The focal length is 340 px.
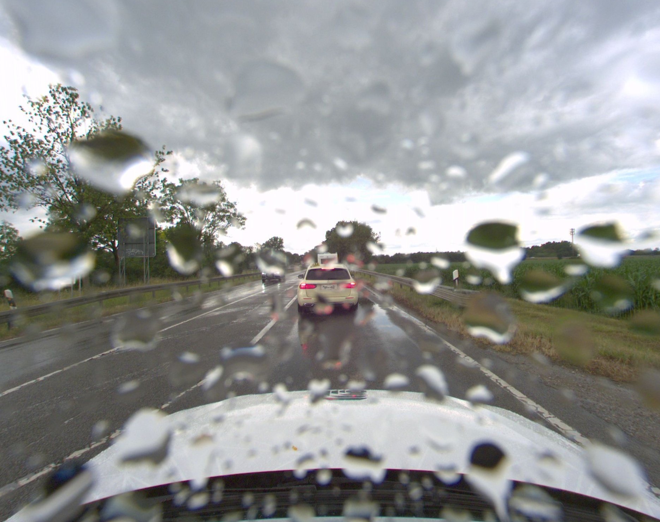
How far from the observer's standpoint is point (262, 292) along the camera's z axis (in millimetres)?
19072

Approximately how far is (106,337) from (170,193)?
2992 cm

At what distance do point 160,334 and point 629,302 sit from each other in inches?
596

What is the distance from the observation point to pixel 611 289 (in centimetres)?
1220

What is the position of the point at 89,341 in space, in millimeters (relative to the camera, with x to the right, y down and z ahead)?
(-4938, 1624, 7101)

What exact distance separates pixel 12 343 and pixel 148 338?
313cm

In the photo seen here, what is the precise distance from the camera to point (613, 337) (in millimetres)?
8236

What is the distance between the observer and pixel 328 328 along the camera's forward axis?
25.8 ft

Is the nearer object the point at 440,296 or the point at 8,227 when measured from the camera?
the point at 440,296

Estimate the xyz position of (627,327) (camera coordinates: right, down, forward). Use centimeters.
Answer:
(848, 187, 970)

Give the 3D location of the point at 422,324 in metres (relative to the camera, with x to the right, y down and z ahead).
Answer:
(2.20, 1.50, 8.14)

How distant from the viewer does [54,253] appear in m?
34.7

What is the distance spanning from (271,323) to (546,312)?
34.7 ft

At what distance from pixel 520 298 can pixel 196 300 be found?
1718 cm

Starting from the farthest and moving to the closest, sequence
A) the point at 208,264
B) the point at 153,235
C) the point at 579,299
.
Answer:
the point at 208,264
the point at 153,235
the point at 579,299

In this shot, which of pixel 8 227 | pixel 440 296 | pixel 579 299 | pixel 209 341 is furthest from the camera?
pixel 8 227

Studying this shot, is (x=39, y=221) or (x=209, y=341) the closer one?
(x=209, y=341)

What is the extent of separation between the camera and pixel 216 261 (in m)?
66.9

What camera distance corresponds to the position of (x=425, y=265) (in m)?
41.9

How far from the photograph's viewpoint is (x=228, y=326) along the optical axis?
8448mm

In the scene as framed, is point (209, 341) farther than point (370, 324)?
No

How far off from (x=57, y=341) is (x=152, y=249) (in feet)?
58.7

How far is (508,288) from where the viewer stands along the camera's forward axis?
20358 millimetres
